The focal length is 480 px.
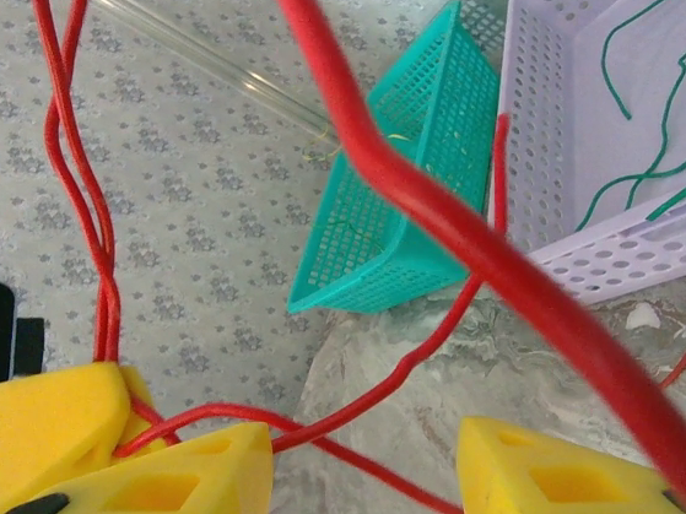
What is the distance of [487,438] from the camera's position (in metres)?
0.079

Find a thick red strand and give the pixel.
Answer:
(454, 231)

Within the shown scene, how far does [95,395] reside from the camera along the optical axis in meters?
0.110

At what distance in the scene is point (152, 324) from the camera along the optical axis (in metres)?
0.710

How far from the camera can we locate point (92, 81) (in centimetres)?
74.4

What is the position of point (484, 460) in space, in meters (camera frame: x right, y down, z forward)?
(0.022, 0.032, 0.074)

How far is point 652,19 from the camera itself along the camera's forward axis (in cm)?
38.7

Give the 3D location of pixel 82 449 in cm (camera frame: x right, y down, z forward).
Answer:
(-5.6, 4.1, 10.3)

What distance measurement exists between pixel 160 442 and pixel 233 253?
686 millimetres

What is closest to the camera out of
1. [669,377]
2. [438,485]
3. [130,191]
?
[669,377]

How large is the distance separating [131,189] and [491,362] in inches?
23.39

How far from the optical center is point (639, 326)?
0.934 feet

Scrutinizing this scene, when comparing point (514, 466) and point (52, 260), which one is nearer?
point (514, 466)

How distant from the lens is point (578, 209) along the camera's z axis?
36.9 centimetres

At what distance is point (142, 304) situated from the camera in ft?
2.330

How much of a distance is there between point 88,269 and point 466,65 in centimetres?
57.2

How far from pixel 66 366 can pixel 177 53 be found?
522mm

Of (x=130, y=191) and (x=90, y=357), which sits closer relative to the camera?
(x=90, y=357)
